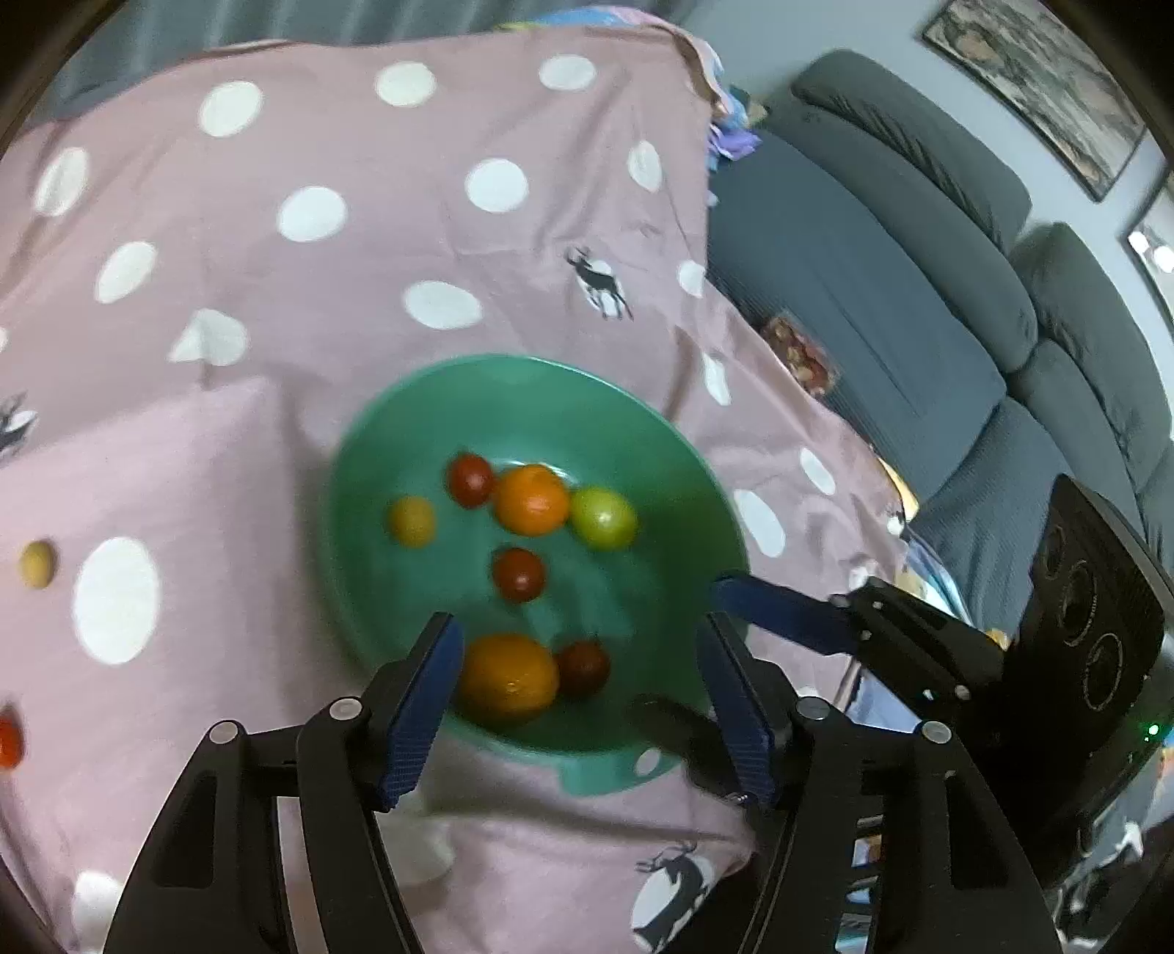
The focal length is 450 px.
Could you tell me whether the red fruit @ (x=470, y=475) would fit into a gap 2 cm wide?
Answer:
no
